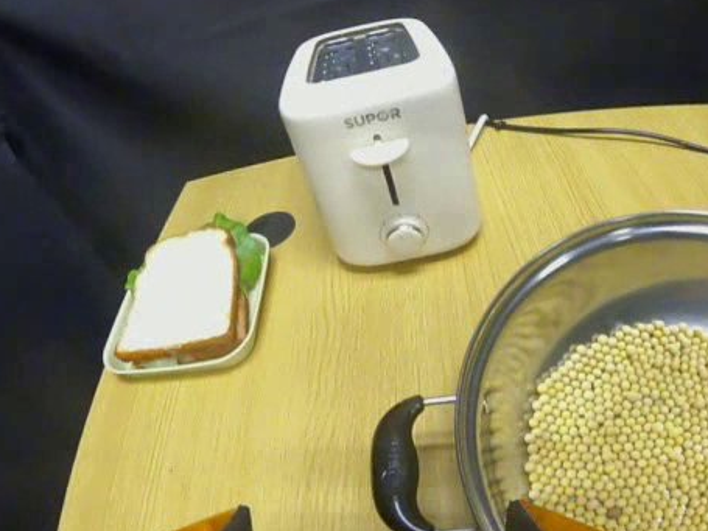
Out of the white toaster at (x=380, y=142) and the sandwich at (x=185, y=301), the one further from the camera is the sandwich.
The scene depth at the tabletop at (x=329, y=363) is 32.4 cm.
Measured point to point, the white toaster at (x=380, y=142) and the sandwich at (x=185, y=301) are 19.1 cm apart.
